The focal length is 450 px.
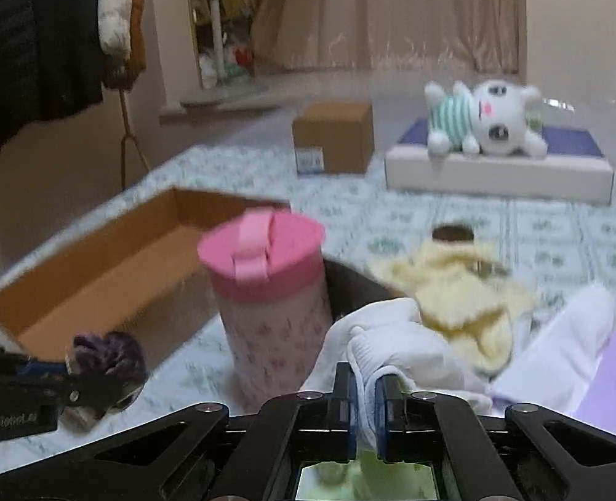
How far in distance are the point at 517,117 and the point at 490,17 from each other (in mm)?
1588

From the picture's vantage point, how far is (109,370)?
24.2cm

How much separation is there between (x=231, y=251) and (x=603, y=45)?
1454mm

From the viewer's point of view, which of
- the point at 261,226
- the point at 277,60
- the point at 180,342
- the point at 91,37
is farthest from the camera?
the point at 277,60

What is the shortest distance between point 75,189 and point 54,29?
83.3 centimetres

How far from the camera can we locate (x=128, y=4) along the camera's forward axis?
1.132 meters

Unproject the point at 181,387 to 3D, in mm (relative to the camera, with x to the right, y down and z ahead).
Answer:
(-113, 119, 383)

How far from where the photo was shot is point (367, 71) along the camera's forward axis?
2134 millimetres

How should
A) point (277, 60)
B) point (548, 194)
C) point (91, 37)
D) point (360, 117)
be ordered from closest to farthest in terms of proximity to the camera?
point (548, 194)
point (360, 117)
point (91, 37)
point (277, 60)

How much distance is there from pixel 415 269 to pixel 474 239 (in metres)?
0.195

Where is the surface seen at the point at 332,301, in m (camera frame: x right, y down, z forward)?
(0.018, 0.039, 0.350)

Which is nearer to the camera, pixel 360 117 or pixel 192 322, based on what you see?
pixel 192 322

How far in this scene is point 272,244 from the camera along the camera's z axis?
309mm

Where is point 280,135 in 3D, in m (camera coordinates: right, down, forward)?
(-0.069, -0.275, 1.077)

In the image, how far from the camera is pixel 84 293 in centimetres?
53.6

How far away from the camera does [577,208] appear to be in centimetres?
57.7

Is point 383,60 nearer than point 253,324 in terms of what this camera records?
No

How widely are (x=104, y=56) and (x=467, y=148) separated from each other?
3.358 ft

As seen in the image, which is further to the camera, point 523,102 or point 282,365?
point 523,102

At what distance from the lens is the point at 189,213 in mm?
654

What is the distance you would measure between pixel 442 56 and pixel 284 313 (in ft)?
6.985

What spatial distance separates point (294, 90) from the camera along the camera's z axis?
1.818 meters

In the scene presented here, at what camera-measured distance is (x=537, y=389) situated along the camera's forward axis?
0.232 meters
